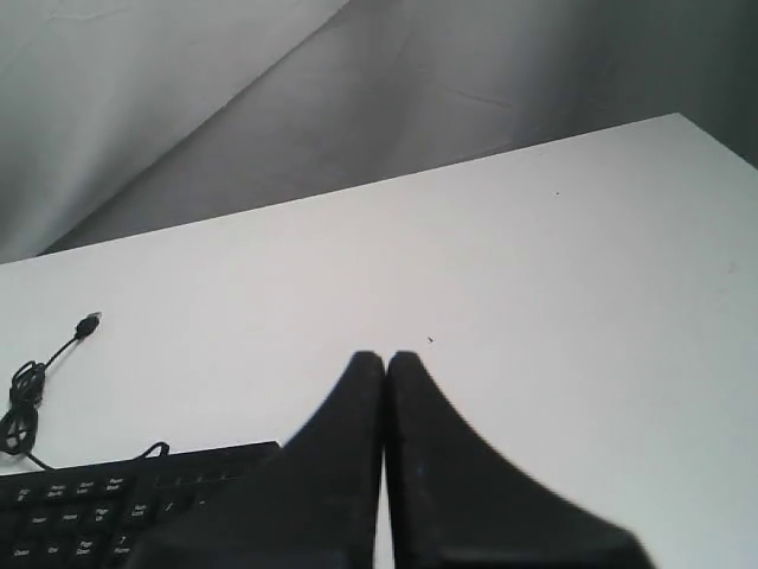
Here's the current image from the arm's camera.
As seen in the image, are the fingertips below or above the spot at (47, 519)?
Above

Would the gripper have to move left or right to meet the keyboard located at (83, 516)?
Left

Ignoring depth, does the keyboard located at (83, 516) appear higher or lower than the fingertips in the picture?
Lower

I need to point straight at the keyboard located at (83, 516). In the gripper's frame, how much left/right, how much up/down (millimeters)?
Left by 157 mm, then down by 163 mm

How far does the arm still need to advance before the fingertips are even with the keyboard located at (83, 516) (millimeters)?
~148 mm

